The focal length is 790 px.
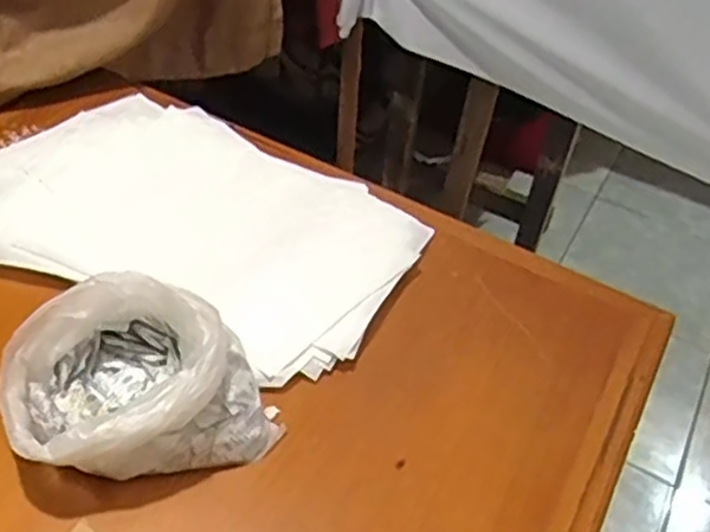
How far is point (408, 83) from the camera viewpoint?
1.647m

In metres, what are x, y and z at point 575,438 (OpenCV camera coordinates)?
(0.197, 0.154, 0.704)

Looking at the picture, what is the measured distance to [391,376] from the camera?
715 millimetres

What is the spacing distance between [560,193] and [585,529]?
150.5cm

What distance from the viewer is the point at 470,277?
2.644 feet

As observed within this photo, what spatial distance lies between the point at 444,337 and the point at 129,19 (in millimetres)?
532

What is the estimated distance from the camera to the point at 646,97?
42.56 inches

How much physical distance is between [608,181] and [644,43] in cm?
128.6

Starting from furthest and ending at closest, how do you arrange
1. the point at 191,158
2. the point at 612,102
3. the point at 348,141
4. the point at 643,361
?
the point at 348,141 → the point at 612,102 → the point at 191,158 → the point at 643,361

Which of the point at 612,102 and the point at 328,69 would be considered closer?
the point at 612,102

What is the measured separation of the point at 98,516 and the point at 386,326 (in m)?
0.303

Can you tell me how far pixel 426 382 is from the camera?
2.363 ft

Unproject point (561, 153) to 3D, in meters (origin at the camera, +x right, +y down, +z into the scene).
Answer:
(0.450, -0.245, 1.725)

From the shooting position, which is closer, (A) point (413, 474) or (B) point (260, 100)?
(A) point (413, 474)

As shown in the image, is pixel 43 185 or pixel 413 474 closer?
pixel 413 474

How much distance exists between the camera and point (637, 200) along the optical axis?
2.266 metres

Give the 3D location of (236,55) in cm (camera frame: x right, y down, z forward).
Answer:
(-17.9, -31.8, 119.4)

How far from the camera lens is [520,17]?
3.696ft

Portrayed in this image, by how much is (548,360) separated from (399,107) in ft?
3.552

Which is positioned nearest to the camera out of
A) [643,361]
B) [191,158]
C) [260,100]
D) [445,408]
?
[445,408]

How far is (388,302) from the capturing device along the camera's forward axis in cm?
77.5

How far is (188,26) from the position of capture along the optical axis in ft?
3.686

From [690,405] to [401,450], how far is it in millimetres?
1295
